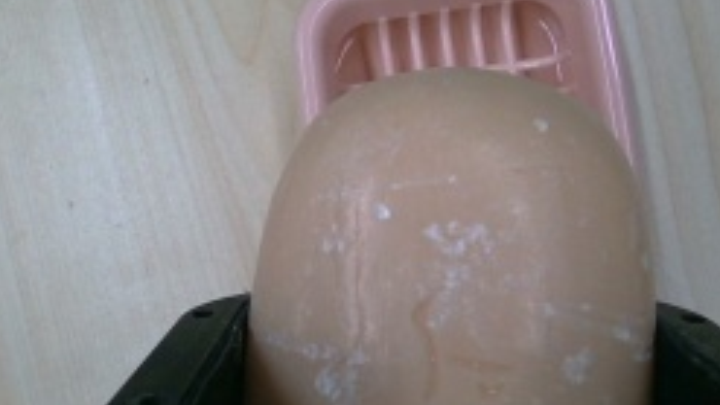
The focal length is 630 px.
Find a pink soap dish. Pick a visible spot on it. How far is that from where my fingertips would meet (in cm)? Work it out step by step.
Where the fingertips would meet: at (424, 339), depth ≈ 11.2 cm
Pink soap dish: at (459, 30), depth ≈ 16.7 cm
Ahead = object depth − fingertip depth = 16.7 − 11.2 = 5.5 cm
Right of the fingertips ≈ 1.4 cm
Down from the fingertips ≈ -7.8 cm
Total distance = √(ahead² + right² + down²) = √(5.5² + 1.4² + (-7.8)²) = 9.6 cm
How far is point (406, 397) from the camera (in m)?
0.07
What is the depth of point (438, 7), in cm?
16.5
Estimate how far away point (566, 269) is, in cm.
6.7
